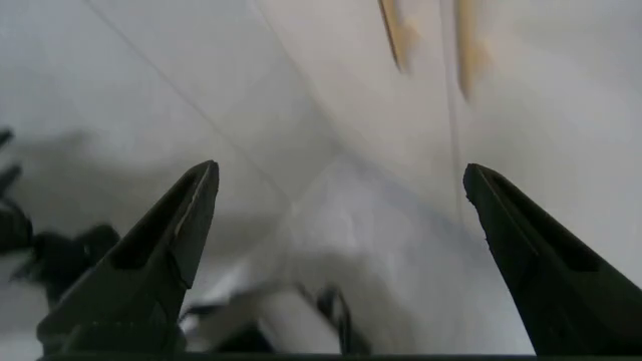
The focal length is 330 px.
Which of the two, the spot at pixel [432, 73] or the spot at pixel [33, 35], is further from the camera? I think the spot at pixel [33, 35].
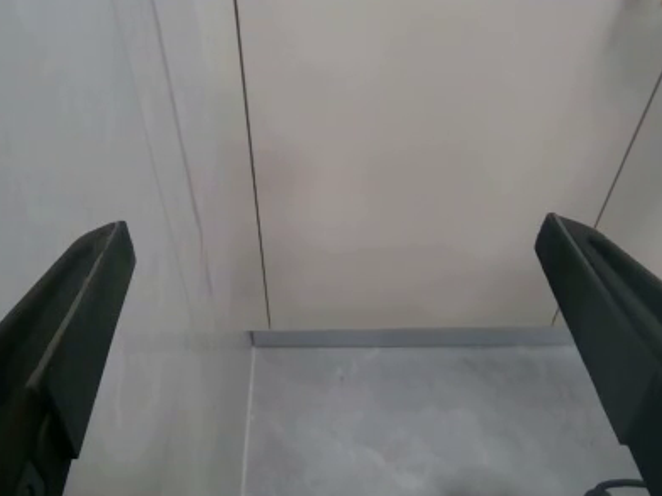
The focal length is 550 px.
Which of the two, the spot at pixel [303, 233] or the spot at pixel [353, 102], is further from the camera? I think the spot at pixel [303, 233].
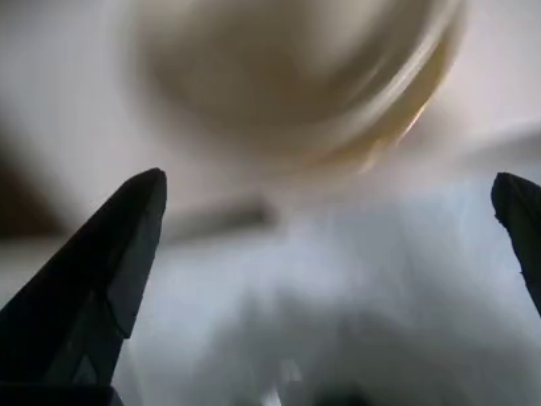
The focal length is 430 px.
Which of the two, the spot at pixel [451, 293] or the spot at pixel [219, 337], is further from the camera? I think the spot at pixel [219, 337].
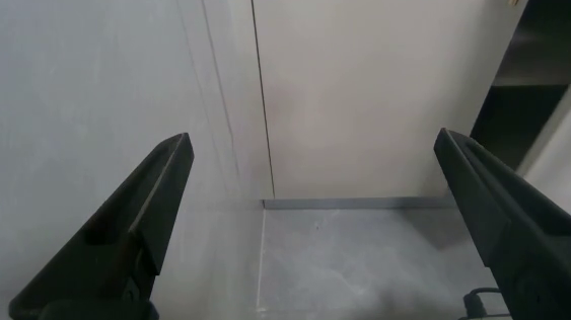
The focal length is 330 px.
Which of the two, the spot at pixel [388, 115] or the spot at pixel [402, 22], is further from the camera? I think the spot at pixel [388, 115].
